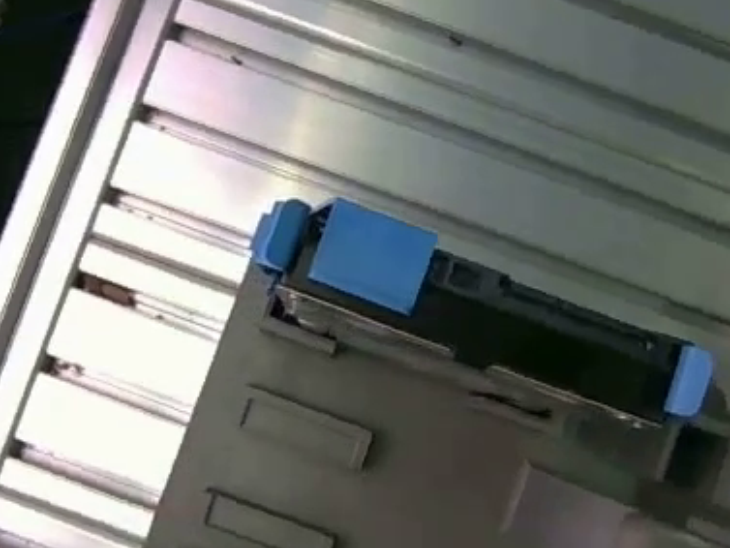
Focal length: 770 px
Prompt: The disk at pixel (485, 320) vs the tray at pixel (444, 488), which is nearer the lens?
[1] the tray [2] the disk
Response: 2

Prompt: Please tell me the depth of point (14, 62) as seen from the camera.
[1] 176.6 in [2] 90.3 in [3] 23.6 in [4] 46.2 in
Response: 4

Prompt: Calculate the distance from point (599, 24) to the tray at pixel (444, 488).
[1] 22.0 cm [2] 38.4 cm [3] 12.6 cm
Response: 1

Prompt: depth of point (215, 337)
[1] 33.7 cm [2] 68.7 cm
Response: 1

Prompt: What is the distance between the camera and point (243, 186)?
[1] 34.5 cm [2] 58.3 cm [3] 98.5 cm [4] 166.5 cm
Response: 1

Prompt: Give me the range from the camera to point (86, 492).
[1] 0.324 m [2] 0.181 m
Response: 1

